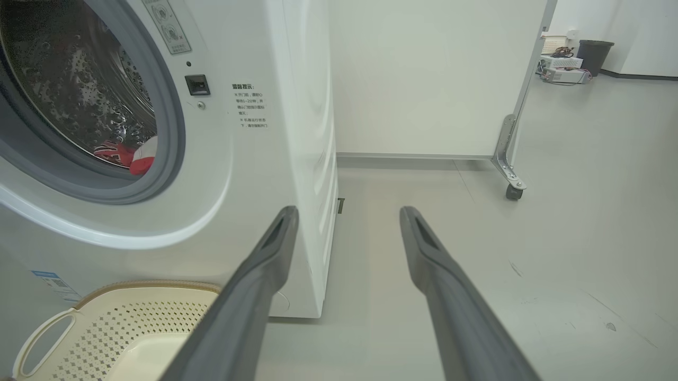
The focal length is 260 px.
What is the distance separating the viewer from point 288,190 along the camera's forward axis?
0.330m

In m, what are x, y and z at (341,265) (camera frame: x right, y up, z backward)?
(0.010, -0.141, -0.662)

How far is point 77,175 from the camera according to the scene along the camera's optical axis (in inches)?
15.17

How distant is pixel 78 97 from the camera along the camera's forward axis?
53.2cm

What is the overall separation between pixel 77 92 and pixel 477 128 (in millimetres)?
1094

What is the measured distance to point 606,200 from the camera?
2.701ft

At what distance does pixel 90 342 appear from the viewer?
0.435 meters

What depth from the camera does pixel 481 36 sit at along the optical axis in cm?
72.1

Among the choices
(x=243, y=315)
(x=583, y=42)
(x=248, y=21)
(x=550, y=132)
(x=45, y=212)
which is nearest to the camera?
(x=243, y=315)

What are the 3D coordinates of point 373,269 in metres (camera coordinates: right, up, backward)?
(0.090, -0.148, -0.650)

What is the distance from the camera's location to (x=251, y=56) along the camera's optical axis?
0.800 ft

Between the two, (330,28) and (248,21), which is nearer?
(248,21)

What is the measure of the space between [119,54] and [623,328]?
4.201 feet

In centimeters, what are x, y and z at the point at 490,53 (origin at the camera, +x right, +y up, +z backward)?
(44.8, 46.4, -74.3)

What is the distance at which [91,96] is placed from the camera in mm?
562

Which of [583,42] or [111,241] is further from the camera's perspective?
[583,42]

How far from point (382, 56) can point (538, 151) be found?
866 millimetres

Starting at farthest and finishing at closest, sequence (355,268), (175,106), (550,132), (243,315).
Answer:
1. (550,132)
2. (355,268)
3. (175,106)
4. (243,315)

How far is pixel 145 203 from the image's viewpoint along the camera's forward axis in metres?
0.381

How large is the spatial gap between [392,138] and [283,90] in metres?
0.722

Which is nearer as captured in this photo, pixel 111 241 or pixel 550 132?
pixel 111 241

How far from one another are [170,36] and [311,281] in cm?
37.5

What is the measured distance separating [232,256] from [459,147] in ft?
2.779
